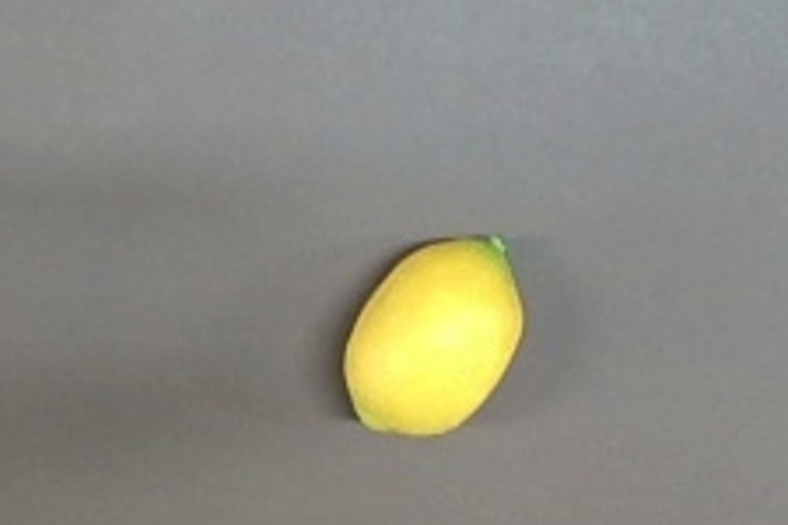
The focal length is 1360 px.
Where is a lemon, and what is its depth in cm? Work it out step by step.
Location: (443, 320)
Endpoints: (432, 243), (432, 432)
Size in pixels = 432 − 243 = 189 px
Actual size ≈ 7.7 cm
Depth = focal length × actual size ÷ size in pixels = 1360 × 7.7 ÷ 189 = 55.4 cm
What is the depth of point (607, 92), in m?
0.573
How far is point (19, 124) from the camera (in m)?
0.572
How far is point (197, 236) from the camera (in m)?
0.582
